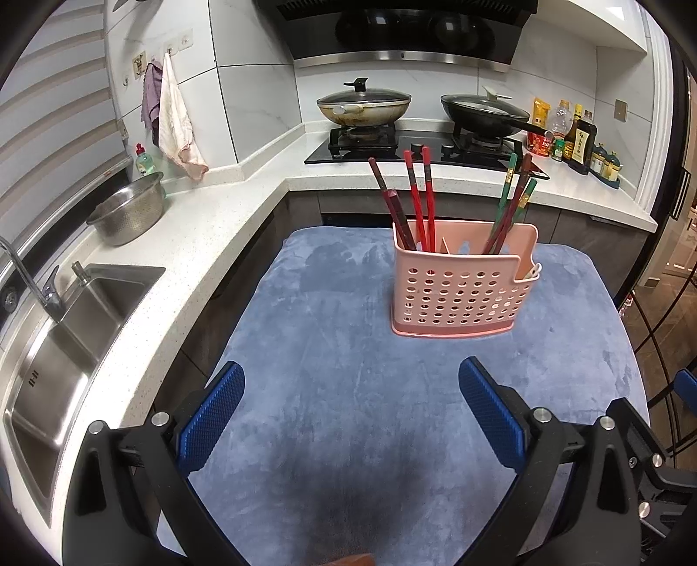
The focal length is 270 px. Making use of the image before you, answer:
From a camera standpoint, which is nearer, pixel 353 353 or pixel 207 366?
pixel 353 353

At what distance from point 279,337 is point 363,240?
9.91 inches

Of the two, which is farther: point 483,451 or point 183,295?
point 183,295

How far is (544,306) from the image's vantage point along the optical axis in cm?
35.8

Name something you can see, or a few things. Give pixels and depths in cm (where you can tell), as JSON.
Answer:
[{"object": "steel sink", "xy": [57, 348]}, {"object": "blue-grey cloth", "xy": [349, 370], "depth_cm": 32.8}, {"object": "steel bowl", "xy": [128, 213], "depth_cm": 48.6}, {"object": "pink perforated utensil holder", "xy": [457, 290], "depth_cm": 28.5}]

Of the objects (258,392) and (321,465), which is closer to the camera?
(321,465)

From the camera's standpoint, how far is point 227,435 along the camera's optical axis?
269 millimetres

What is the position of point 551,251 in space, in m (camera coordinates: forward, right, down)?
(0.450, 0.432, -0.066)

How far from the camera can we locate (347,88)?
93.3cm

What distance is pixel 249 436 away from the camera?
269 mm

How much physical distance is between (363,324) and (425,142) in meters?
0.762

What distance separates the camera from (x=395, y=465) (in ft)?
0.775

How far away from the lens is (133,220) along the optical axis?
1.674 feet

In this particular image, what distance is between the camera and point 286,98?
88.1 centimetres

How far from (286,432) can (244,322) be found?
191 millimetres

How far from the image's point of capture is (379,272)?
17.68 inches

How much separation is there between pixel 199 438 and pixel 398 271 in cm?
25.3

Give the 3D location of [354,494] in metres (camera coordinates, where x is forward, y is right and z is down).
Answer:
(0.216, 0.006, 0.222)
